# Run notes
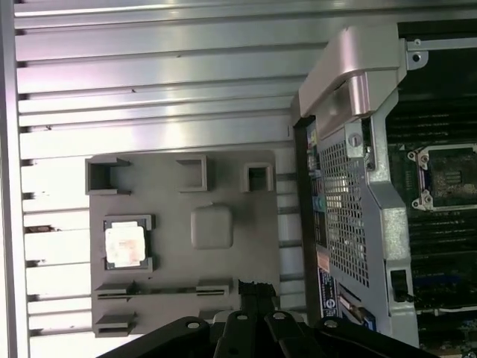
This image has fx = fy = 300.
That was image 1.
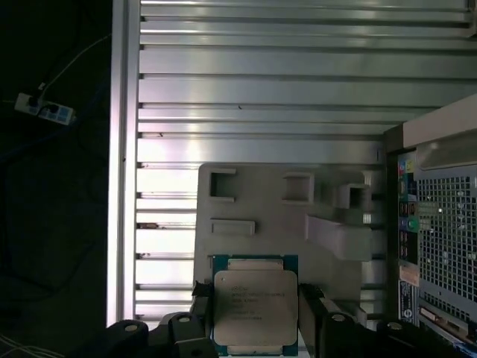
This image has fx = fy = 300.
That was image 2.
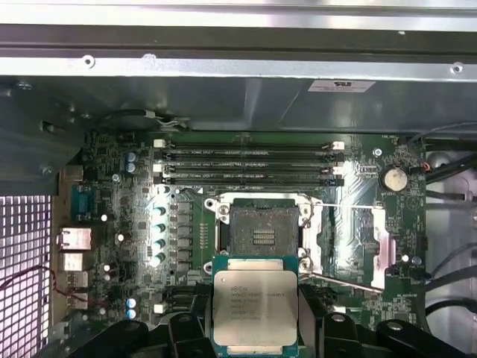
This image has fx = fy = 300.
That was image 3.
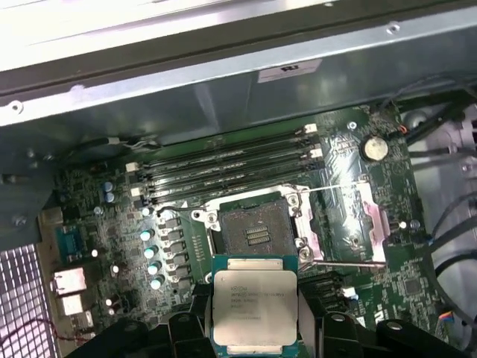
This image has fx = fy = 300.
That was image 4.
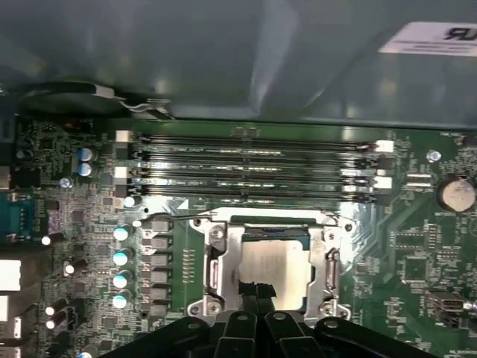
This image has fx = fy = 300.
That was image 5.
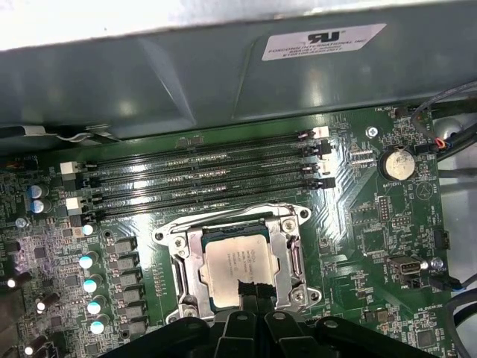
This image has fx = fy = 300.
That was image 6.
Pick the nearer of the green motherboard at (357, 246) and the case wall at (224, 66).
The case wall.

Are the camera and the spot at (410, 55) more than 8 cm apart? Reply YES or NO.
YES.

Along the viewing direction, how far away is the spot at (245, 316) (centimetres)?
About 11.3 cm.

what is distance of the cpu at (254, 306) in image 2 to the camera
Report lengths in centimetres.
About 15.0 cm.

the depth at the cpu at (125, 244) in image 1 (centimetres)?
About 32.5 cm.

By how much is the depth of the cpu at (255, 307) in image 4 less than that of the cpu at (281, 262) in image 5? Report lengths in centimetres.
2.5 cm.

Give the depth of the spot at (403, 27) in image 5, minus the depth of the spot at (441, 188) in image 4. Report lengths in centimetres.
-20.1 cm.

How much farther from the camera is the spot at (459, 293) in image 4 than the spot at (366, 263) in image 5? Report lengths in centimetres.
8.1 cm.

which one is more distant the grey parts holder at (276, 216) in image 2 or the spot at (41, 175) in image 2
The spot at (41, 175) in image 2.

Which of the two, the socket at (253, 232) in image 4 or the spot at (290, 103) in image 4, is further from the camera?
The socket at (253, 232) in image 4.

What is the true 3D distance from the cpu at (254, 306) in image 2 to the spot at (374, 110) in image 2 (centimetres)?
About 34.5 cm.

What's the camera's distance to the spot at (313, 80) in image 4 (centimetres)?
About 16.9 cm.

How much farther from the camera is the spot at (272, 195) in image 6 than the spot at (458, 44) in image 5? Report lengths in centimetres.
11.7 cm.

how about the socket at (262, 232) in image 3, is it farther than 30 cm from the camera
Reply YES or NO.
NO.

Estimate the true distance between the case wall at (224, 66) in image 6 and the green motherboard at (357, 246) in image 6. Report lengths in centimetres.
About 16.2 cm.

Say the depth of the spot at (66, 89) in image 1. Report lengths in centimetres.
About 35.2 cm.

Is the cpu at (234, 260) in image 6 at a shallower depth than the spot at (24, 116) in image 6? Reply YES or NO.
NO.

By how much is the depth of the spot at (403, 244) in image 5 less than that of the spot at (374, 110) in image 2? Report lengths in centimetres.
21.0 cm.

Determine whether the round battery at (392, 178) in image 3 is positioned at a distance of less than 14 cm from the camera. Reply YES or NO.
NO.

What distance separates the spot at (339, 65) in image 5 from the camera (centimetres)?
About 9.3 cm.

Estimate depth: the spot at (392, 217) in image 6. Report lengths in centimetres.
About 20.1 cm.

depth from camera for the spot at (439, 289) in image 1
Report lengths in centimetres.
About 30.1 cm.

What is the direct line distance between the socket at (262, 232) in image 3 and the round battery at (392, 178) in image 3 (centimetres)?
About 12.2 cm.

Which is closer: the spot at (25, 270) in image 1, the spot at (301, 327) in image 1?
The spot at (301, 327) in image 1.

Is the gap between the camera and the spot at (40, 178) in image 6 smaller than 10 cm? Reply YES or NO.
NO.

